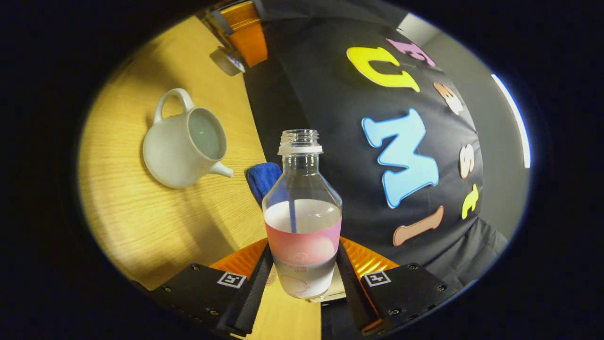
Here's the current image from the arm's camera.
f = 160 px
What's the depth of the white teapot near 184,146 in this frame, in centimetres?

around 9.4 cm

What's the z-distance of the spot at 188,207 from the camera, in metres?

around 0.144 m

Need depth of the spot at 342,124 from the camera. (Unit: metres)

around 0.451 m

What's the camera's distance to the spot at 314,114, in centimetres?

around 45.3 cm

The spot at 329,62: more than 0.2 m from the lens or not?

yes

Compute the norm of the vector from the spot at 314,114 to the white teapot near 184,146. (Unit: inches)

around 16.9 in

